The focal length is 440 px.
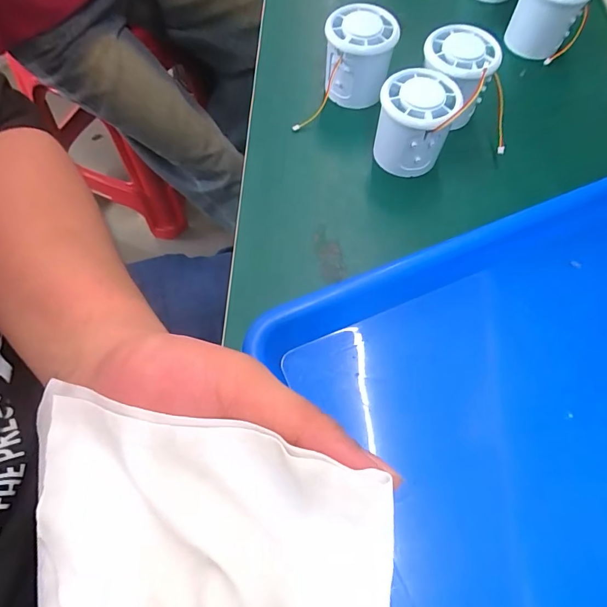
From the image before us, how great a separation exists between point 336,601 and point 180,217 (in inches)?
41.12

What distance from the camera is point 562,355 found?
279 millimetres

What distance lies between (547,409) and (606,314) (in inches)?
3.24

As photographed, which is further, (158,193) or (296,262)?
(158,193)

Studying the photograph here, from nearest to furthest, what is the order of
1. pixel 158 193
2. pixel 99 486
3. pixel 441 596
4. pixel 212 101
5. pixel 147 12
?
1. pixel 99 486
2. pixel 441 596
3. pixel 147 12
4. pixel 212 101
5. pixel 158 193

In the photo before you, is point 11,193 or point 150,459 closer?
point 150,459

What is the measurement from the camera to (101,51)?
0.71 m

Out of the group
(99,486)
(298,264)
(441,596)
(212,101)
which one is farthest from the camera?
(212,101)

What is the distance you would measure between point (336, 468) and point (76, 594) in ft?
0.36

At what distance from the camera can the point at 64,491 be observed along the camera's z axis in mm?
173

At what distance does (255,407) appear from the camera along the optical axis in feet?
0.51

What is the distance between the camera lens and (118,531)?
0.541 ft

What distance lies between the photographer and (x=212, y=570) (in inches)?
6.17

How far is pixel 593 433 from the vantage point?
0.862ft

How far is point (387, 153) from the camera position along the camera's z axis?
34.3 cm

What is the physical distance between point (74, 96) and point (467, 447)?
811 millimetres

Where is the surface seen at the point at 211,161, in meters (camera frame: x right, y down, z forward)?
(-0.173, -0.266, 0.820)

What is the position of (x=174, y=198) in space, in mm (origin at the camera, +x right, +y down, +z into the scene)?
(-309, -252, 1045)

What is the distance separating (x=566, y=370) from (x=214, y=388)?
0.23 meters

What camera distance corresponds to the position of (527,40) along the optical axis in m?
0.41

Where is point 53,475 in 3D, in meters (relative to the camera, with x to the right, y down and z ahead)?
(-0.100, 0.069, 0.174)

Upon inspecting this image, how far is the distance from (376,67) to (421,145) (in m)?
0.08
